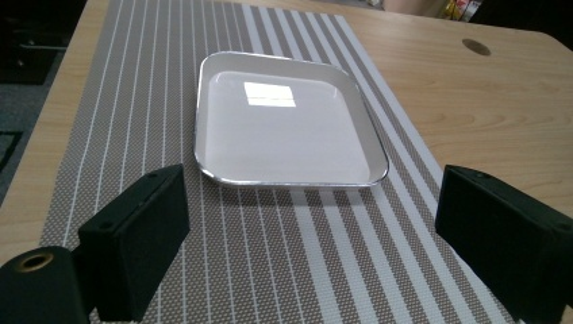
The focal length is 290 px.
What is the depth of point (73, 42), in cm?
26.6
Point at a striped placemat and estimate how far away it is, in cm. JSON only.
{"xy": [129, 122], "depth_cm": 22.6}
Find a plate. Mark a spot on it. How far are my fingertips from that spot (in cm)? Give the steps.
Where the fingertips would meet: at (313, 178), depth: about 11.2 cm
Plate: at (287, 127), depth: about 25.7 cm
Ahead = object depth - fingertip depth = 25.7 - 11.2 = 14.5 cm
Right of the fingertips: about -0.9 cm
Down from the fingertips: about -3.6 cm
Distance = sqrt(ahead^2 + right^2 + down^2) = sqrt(14.5^2 + (-0.9)^2 + (-3.6)^2) = 15.0 cm
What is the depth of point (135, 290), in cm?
6.4
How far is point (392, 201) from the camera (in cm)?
23.2
